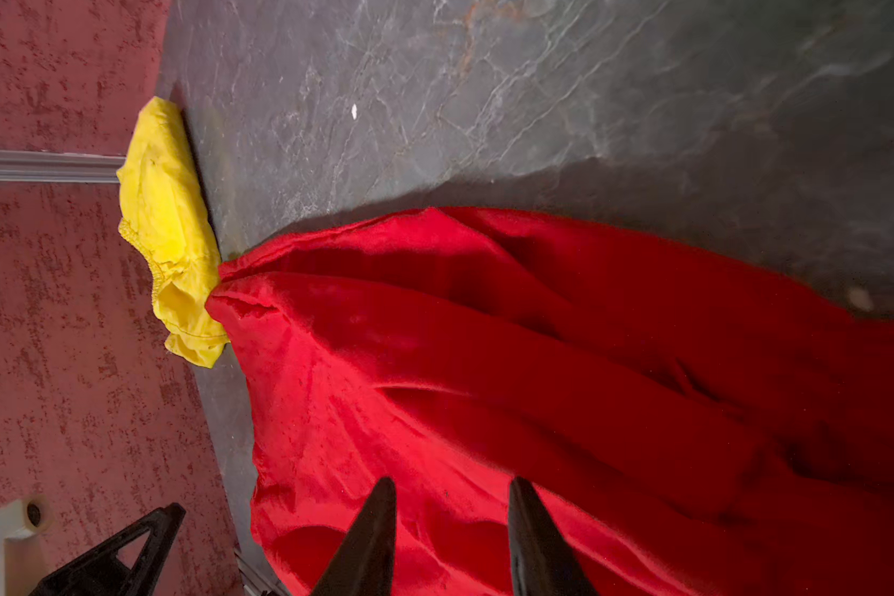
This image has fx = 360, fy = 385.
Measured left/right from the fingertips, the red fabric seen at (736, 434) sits 8.4 cm to the right.
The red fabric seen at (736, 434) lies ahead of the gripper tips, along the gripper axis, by 1.3 cm.
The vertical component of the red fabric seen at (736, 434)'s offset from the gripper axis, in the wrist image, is 0.7 cm up.
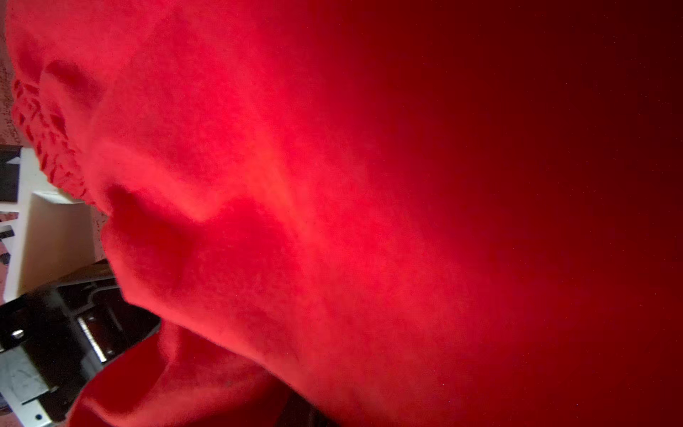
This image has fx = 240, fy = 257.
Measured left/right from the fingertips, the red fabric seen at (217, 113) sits 2.9 cm to the left.
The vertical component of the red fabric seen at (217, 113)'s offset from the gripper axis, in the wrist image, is 8.0 cm up.
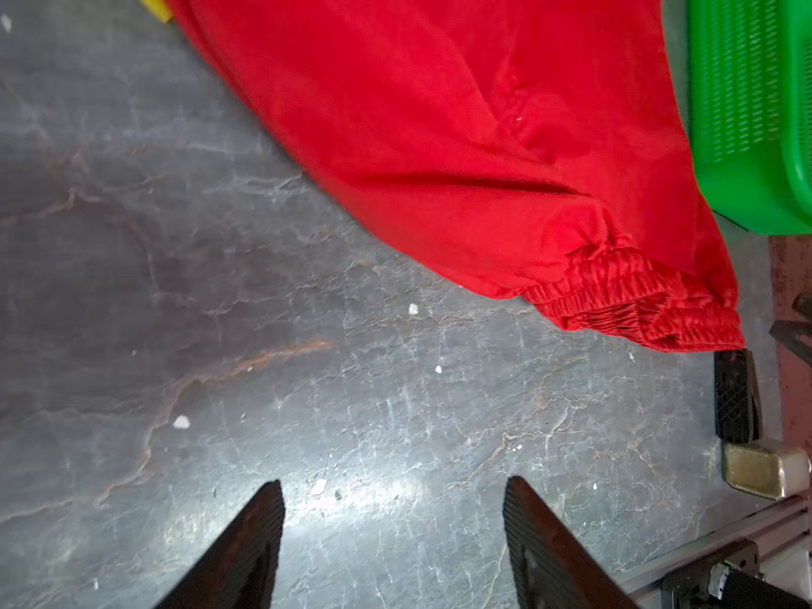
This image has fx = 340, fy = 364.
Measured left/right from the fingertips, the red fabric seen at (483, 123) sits 6.2 cm to the right.
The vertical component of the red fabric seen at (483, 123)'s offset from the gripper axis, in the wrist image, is 8.5 cm up.
